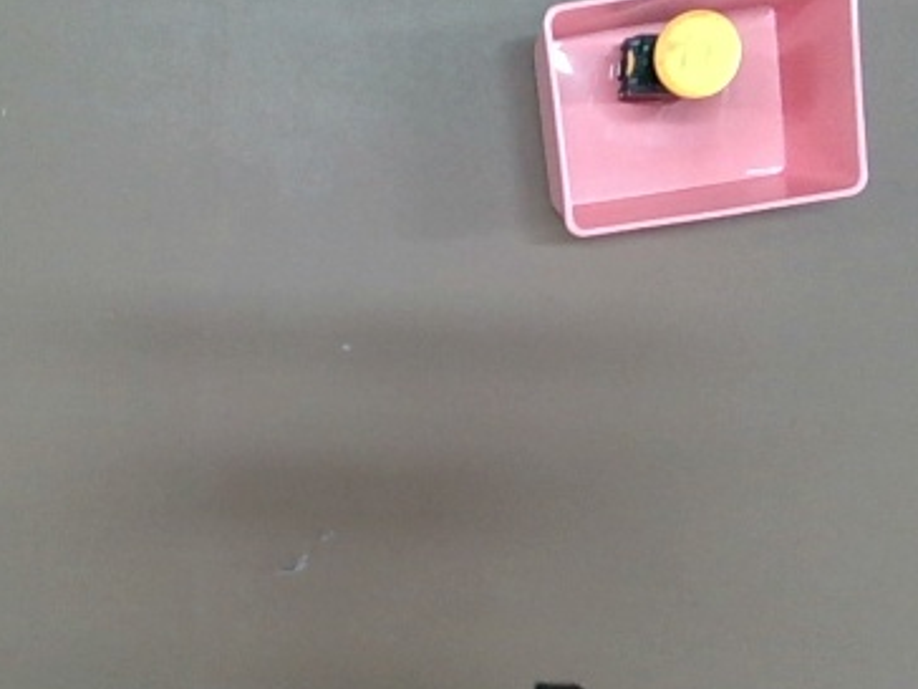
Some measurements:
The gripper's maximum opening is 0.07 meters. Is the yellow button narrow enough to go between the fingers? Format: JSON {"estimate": true}
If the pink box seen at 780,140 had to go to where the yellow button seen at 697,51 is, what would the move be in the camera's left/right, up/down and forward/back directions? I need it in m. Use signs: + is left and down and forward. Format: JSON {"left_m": 0.078, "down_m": -0.022, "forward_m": -0.083}
